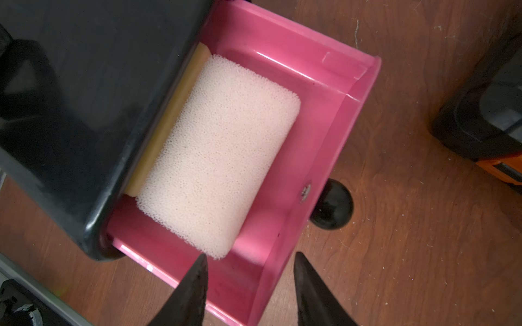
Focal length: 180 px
fingertips to the yellow sponge near <202, 53> under 7 cm? Return a boolean.
False
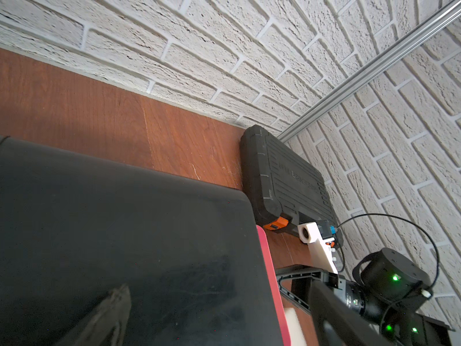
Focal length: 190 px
fingertips to the black tool case near <284, 188> under 100 cm? Return a boolean.
True
